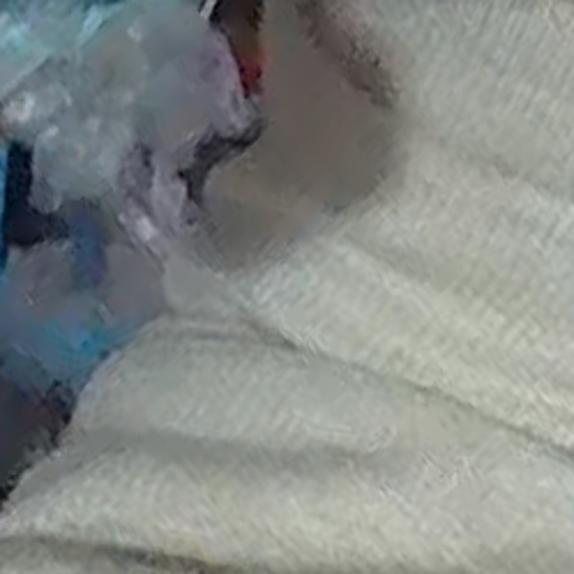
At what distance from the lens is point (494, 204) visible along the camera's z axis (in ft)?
0.806

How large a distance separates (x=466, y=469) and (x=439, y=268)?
3.5 centimetres

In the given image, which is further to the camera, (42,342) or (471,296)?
(42,342)

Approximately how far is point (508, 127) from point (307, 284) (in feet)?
0.153

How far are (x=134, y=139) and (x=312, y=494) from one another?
2.503 feet

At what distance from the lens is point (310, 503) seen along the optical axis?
0.753ft

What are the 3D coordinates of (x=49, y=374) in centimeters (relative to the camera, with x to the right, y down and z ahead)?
(-14.8, 5.5, 87.2)

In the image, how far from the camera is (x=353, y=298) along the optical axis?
0.256m

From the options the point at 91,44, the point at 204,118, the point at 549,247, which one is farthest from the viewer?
the point at 91,44

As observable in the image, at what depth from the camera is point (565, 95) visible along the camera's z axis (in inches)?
9.41

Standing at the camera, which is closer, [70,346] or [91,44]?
[70,346]

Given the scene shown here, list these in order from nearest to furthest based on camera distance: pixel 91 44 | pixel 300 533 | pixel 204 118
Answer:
pixel 300 533
pixel 204 118
pixel 91 44

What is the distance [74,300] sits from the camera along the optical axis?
894mm

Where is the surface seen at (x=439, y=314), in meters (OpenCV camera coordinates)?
(0.027, 0.005, 0.253)

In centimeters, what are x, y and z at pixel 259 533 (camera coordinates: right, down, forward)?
(-0.4, 3.9, 22.5)

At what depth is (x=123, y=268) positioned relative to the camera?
0.921 metres

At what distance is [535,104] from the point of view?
24.0 cm

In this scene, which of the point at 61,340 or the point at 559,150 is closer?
the point at 559,150

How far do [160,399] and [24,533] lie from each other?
4.1 centimetres

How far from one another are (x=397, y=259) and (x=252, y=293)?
0.033 meters

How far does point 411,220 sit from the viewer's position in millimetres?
249

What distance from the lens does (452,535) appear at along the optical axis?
242 mm
